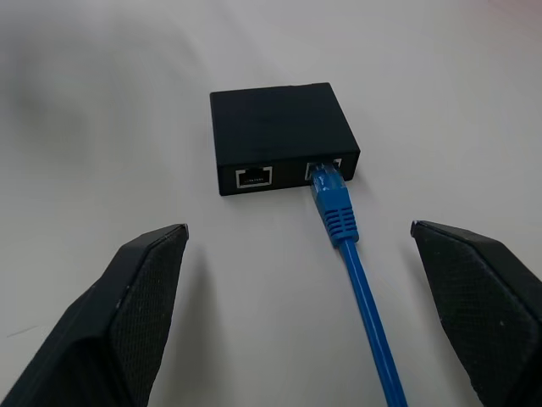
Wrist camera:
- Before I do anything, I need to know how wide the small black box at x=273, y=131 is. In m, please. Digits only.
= 0.054
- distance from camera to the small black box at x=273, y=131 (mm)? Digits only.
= 132
